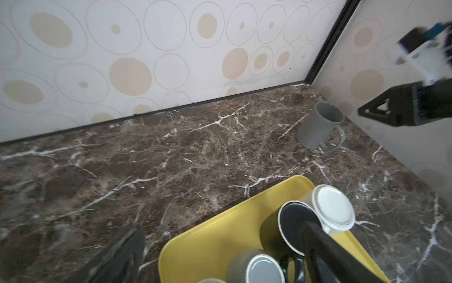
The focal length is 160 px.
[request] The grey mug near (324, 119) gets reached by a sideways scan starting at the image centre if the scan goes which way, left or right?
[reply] Right.
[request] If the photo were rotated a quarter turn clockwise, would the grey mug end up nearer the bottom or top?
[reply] Bottom.
